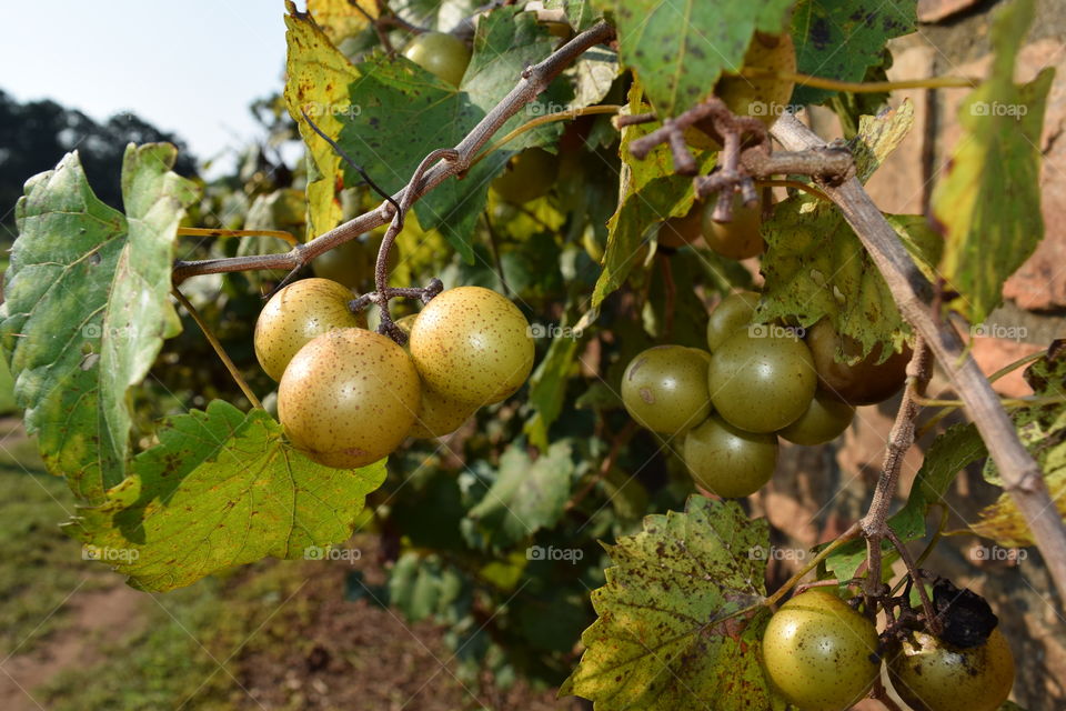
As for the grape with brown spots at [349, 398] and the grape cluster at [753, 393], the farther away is the grape cluster.
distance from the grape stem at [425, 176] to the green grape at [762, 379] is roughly 77 mm
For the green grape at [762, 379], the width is 22 mm.
